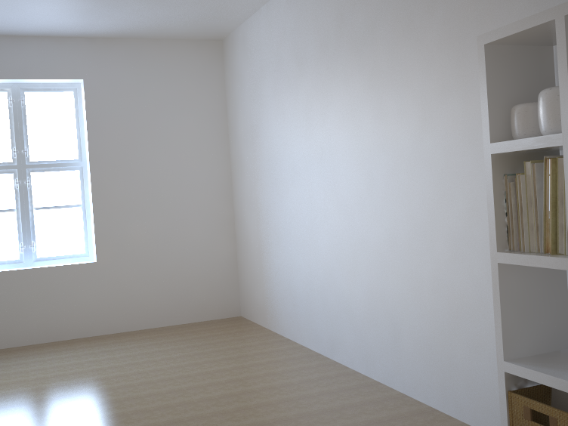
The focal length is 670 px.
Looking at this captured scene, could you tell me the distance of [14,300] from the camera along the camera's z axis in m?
6.03

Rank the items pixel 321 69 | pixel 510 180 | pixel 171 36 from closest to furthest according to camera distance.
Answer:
pixel 510 180
pixel 321 69
pixel 171 36

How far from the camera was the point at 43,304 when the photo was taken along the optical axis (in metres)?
6.12

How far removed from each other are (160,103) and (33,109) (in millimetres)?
1180

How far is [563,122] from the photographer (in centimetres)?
215

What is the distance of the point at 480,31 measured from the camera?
3.04 m

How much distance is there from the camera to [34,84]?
628 centimetres

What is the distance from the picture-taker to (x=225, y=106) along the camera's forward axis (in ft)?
22.1

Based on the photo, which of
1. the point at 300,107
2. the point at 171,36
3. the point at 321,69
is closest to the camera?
the point at 321,69

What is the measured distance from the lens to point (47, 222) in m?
6.37

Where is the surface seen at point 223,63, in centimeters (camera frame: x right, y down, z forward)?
(-60, -151, 672)

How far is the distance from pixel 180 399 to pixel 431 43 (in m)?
2.53

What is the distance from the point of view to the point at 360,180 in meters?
4.21

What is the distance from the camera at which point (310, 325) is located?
5.15m

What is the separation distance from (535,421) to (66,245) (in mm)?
4951

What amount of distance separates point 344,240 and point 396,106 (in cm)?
110

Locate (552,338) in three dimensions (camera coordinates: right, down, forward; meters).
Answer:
(1.04, 0.49, 2.60)

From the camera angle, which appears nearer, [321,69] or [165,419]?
[165,419]

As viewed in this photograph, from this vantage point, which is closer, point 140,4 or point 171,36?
point 140,4

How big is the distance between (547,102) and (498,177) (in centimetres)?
35

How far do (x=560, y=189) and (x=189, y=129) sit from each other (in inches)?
189

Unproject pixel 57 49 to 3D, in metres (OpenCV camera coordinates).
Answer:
(-2.08, -1.51, 6.16)

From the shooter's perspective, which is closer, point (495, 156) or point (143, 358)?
point (495, 156)
